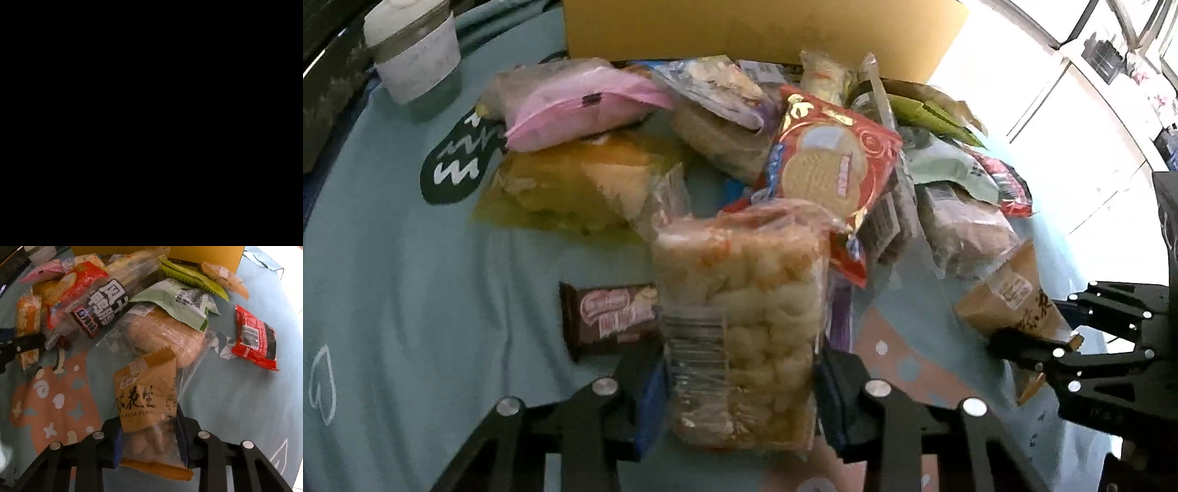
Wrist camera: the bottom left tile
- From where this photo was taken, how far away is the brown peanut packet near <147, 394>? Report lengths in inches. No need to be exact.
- approx. 4 in
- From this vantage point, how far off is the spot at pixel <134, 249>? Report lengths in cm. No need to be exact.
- approx. 20 cm
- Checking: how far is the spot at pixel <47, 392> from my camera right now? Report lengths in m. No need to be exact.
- approx. 0.14 m
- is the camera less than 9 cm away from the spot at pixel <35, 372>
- no
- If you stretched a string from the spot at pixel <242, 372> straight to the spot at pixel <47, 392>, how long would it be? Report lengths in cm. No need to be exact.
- approx. 22 cm
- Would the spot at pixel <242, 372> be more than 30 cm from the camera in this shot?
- no
